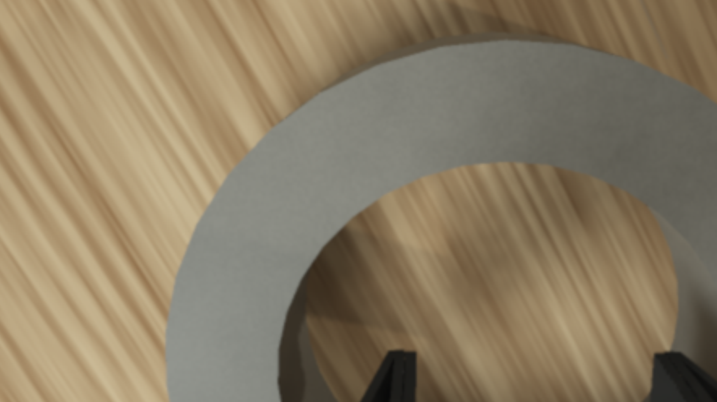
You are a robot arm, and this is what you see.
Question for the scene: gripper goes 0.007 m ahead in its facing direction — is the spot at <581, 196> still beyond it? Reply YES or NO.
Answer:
YES.
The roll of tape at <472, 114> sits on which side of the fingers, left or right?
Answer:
I'm going with left.
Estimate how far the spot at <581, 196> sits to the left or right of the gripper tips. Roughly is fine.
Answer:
For the spot at <581, 196>: 0.01 m right.
